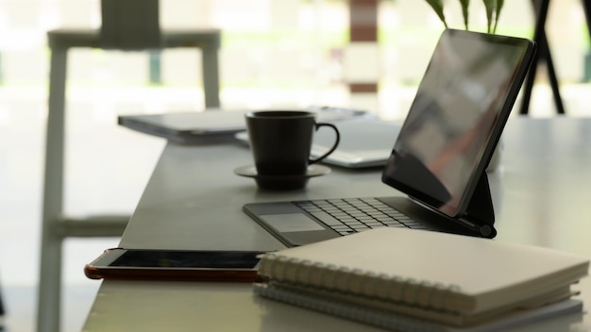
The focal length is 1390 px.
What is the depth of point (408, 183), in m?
1.51
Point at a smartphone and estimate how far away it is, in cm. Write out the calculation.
Pixel: (175, 265)
Edge pixels: (86, 265), (256, 265)
Apparent size = 256 - 86 = 170 px
Real size ≈ 15.2 cm
Depth = focal length × real size / apparent size = 1390 × 15.2 / 170 = 124.3 cm
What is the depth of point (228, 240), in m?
1.36
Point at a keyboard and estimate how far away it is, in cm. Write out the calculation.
Pixel: (357, 214)
Edge pixels: (294, 203), (430, 228)
Apparent size = √((430 - 294)² + (228 - 203)²) = 138 px
Real size ≈ 14.6 cm
Depth = focal length × real size / apparent size = 1390 × 14.6 / 138 = 147.1 cm
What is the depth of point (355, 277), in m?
1.11
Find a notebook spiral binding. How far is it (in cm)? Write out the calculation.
Pixel: (357, 281)
Edge pixels: (259, 266), (457, 292)
Apparent size = √((457 - 259)² + (292 - 266)²) = 200 px
Real size ≈ 15.9 cm
Depth = focal length × real size / apparent size = 1390 × 15.9 / 200 = 110.5 cm
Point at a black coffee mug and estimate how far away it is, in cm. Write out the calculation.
Pixel: (284, 141)
Edge pixels: (249, 140), (338, 142)
Apparent size = √((338 - 249)² + (142 - 140)²) = 89 px
Real size ≈ 10.4 cm
Depth = focal length × real size / apparent size = 1390 × 10.4 / 89 = 162.4 cm
